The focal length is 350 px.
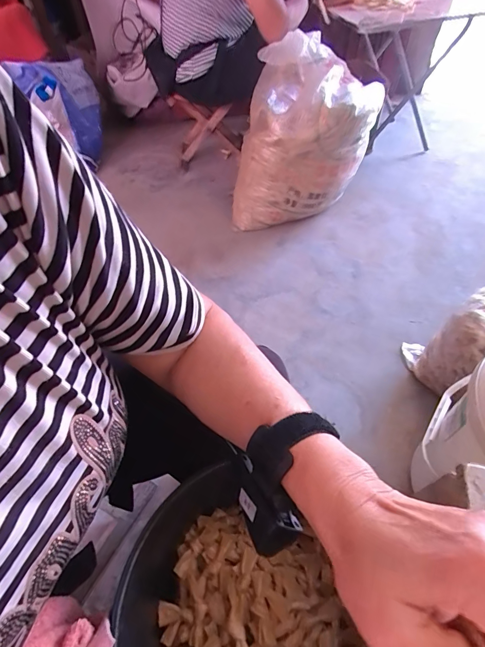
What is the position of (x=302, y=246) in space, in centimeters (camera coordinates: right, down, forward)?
(19.5, -25.0, 115.0)

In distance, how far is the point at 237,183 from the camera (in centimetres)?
116.6

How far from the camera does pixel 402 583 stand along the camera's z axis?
0.16 meters

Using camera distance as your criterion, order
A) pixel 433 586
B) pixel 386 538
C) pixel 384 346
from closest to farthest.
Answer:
pixel 433 586, pixel 386 538, pixel 384 346

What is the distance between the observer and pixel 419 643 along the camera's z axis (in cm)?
14.6

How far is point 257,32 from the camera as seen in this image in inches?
39.50

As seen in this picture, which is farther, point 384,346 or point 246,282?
point 246,282

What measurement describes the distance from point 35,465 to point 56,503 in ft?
0.11

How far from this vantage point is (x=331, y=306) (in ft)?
3.31

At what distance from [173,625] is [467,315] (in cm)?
77.9

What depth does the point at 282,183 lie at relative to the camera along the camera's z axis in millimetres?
1082

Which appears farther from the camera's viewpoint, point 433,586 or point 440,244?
point 440,244

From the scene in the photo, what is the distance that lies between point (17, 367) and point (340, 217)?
48.68 inches

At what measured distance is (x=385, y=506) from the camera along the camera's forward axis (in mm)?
192

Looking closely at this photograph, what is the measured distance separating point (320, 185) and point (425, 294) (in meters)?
0.46

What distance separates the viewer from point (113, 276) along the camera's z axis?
23.3 cm

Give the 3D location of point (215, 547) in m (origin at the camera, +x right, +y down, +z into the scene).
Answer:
(-0.037, 0.305, 0.481)

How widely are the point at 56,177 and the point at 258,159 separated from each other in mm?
964

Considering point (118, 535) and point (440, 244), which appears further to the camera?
point (440, 244)

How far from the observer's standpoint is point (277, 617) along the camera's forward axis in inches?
16.76

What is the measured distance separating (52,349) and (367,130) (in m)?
1.13

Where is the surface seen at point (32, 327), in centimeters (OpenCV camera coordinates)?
(-11.9, 0.2, 20.0)

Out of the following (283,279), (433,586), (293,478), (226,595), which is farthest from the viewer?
(283,279)
